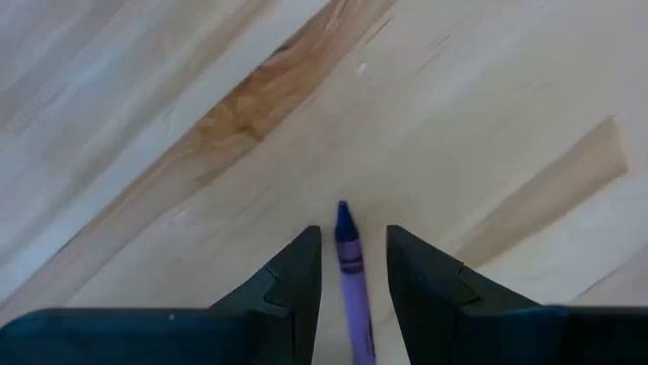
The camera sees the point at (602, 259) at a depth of 0.155 m.
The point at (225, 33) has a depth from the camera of 0.081 m.
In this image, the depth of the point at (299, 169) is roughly 0.100 m.
